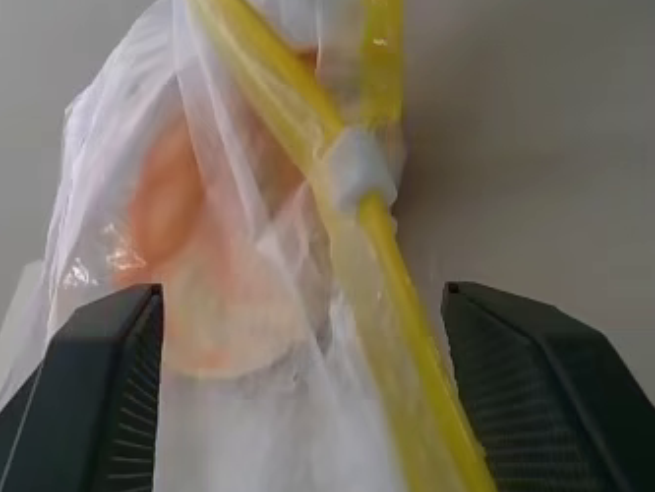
How far into the scene is pixel (427, 491), counting from the camera (mm)? Digits only. 79
Give me the direct distance from pixel (378, 77) to pixel (388, 245). [mm] Digits only. 86
what is distance of pixel (488, 329) to the camera
[mm] Digits only. 89
